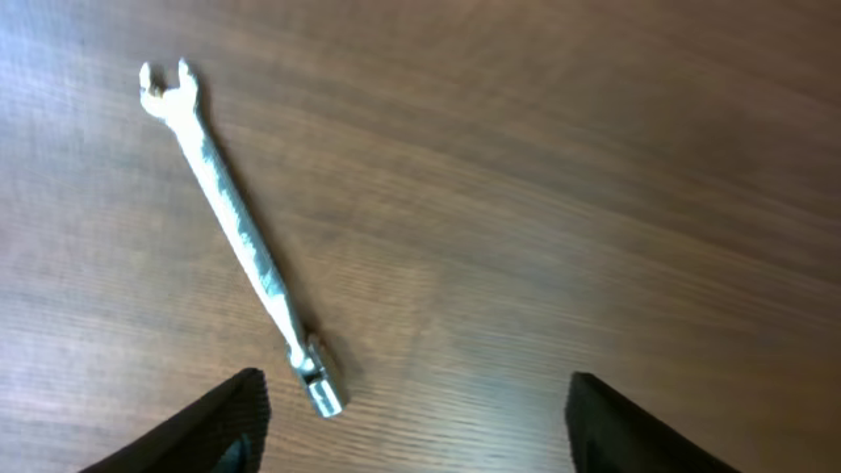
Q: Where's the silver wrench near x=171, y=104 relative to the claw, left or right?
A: Confirmed: left.
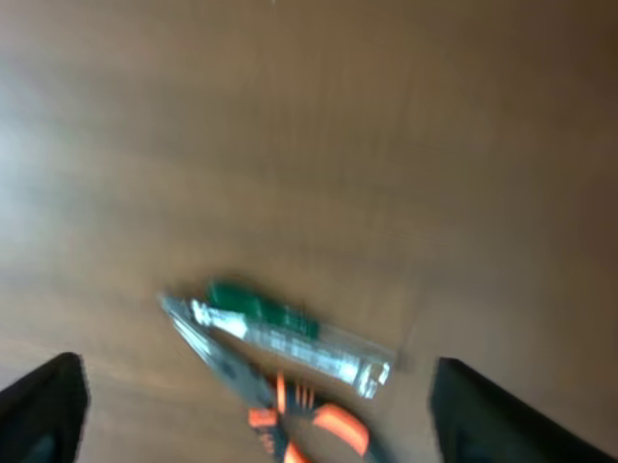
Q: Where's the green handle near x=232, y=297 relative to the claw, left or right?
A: Confirmed: left.
